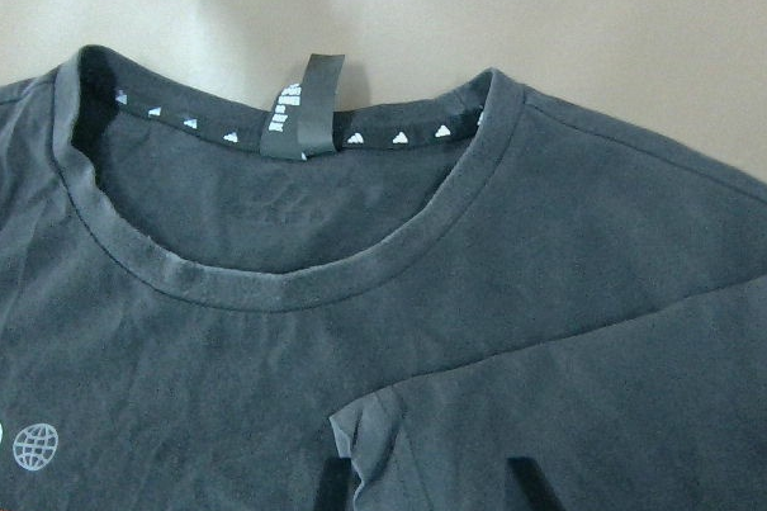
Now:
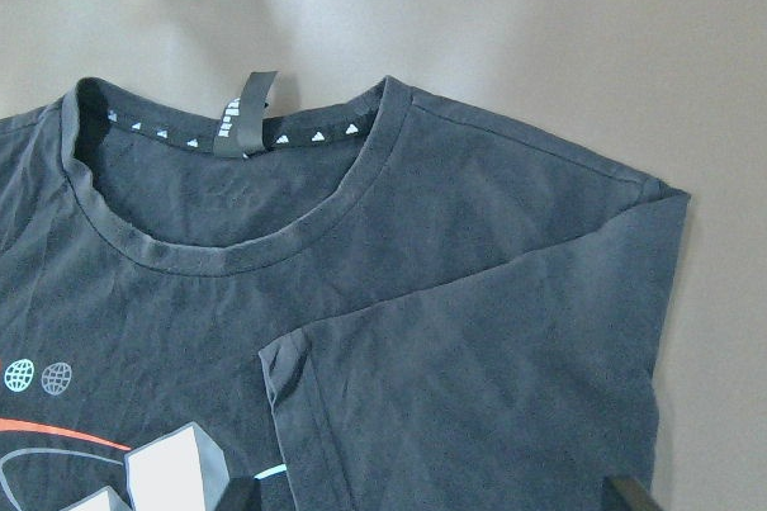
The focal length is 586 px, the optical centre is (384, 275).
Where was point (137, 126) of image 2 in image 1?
[156, 111]
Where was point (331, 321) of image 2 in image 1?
[433, 378]
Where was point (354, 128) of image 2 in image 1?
[445, 130]
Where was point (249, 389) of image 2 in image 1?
[316, 471]
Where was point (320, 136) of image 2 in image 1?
[402, 137]
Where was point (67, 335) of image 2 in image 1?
[53, 385]
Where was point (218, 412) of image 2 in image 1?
[274, 502]
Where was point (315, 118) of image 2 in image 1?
[395, 115]
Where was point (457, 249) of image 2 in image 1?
[590, 288]
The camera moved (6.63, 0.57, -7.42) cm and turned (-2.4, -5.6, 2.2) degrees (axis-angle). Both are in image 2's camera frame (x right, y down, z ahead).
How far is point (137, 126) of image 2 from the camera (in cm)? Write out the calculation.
In image 1: (156, 111)
Lens distortion: small
Without the rotation = (156, 111) rotated by (2.4, 5.6, -2.2) degrees = (211, 98)
Shift in x = 211 - 137 = 74 px
Pixels from centre = 211 - 384 = -173 px
Depth = (focal length * move right - pixels from centre * move ahead) / shift = (586 * 6.63 - (-173) * (-7.42)) / 74 = (3885.18 - 1283.66) / 74 = 2601.52 / 74 = 35.2 cm
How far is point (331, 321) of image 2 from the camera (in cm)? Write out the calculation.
In image 1: (433, 378)
Lens distortion: small
Without the rotation = (433, 378) rotated by (2.4, 5.6, -2.2) degrees = (494, 351)
Shift in x = 494 - 331 = 163 px
Pixels from centre = 494 - 384 = 110 px
Depth = (focal length * move right - pixels from centre * move ahead) / shift = (586 * 6.63 - 110 * (-7.42)) / 163 = (3885.18 - (-816.2)) / 163 = 4701.38 / 163 = 28.8 cm
